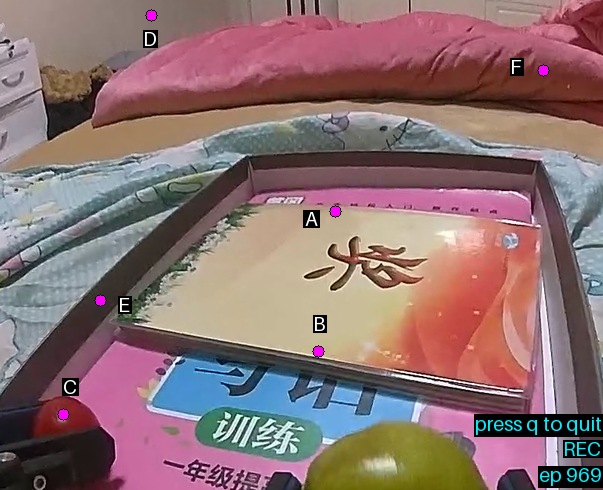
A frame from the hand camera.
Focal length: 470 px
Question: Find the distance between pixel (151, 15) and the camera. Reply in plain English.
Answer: 246.8 cm, roughly.

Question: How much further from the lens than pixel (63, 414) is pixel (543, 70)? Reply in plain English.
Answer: Roughly 42.3 cm farther from the camera.

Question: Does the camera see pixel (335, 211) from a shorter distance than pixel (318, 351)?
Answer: No.

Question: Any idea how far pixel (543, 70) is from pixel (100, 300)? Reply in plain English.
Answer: Roughly 61.6 cm.

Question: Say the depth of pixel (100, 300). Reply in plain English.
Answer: It's roughly 23.5 cm from the lens.

